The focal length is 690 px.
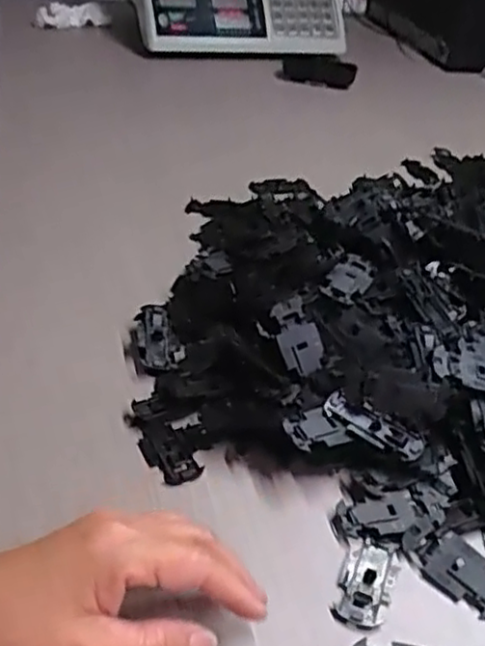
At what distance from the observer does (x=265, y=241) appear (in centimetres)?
57.8

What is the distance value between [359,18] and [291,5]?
1.416ft

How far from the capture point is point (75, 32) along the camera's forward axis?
3.983ft

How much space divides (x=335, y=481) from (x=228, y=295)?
0.173m

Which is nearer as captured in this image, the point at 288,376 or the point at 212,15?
the point at 288,376

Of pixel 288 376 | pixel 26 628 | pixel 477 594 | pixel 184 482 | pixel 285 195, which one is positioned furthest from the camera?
pixel 285 195

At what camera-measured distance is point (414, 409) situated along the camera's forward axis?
0.442 m

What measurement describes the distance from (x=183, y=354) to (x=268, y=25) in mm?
799

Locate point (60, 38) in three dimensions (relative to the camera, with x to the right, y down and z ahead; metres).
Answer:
(-0.298, -0.460, 1.206)

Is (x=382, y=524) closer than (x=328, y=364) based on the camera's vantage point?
Yes

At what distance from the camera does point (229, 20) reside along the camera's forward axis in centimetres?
113.5

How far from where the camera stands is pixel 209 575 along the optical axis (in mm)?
295

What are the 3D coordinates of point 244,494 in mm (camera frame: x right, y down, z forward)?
(1, 107, 420)

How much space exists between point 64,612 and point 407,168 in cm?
73.1

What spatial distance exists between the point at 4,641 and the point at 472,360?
0.342 meters

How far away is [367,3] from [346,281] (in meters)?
1.075

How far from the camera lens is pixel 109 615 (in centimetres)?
28.4

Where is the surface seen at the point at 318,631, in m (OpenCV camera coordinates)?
(0.040, 0.160, 0.339)

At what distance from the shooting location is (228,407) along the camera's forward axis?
1.529ft

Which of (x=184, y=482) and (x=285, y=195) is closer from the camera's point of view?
(x=184, y=482)

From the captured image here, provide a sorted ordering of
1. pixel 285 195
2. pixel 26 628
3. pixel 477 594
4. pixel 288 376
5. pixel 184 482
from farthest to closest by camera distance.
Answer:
pixel 285 195 > pixel 288 376 > pixel 184 482 > pixel 477 594 > pixel 26 628

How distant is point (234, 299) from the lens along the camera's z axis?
521 mm

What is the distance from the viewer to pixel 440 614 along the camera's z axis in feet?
1.165
